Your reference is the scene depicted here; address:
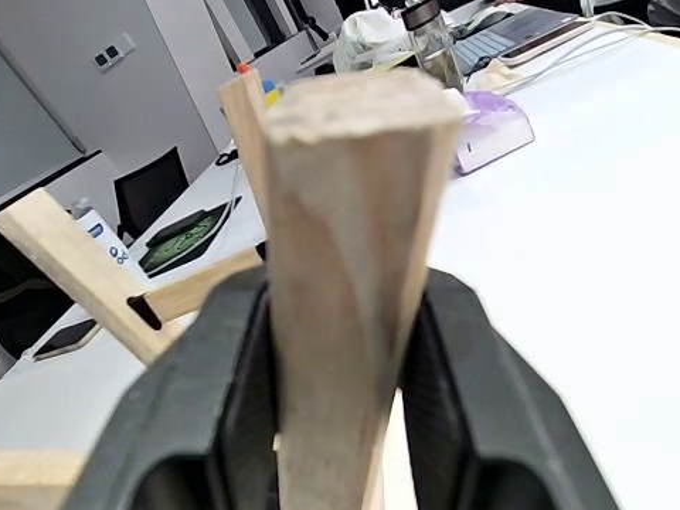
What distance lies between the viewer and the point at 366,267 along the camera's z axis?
0.207ft

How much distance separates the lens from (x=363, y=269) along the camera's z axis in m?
0.063

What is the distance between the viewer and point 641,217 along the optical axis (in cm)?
33.5

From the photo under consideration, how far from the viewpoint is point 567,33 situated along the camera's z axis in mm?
783

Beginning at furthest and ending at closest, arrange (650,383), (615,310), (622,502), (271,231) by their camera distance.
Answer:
(615,310) > (650,383) > (622,502) > (271,231)

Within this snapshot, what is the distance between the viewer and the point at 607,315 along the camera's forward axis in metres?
0.280

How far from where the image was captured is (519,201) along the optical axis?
0.435 m

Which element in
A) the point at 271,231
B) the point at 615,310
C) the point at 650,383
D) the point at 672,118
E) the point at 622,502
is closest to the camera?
the point at 271,231

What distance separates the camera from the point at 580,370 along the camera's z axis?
0.842 feet

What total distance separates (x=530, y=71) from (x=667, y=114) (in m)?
0.324

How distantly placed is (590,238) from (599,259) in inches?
1.13

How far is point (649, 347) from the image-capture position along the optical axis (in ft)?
0.817

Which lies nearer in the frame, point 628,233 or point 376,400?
point 376,400

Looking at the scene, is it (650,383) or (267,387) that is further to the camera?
(650,383)

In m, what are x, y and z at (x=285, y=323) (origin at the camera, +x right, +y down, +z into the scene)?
(-0.009, 0.011, 0.069)

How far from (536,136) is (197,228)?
689 mm

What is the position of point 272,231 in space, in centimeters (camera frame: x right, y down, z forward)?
(-1.0, -0.3, 6.2)

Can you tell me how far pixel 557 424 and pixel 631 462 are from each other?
0.201 m

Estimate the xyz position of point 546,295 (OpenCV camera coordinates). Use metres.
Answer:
(0.150, 0.029, 0.317)

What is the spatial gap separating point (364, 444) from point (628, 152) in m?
0.447

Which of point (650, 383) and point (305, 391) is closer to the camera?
point (305, 391)

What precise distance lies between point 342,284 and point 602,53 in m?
0.760

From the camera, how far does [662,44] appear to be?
573mm
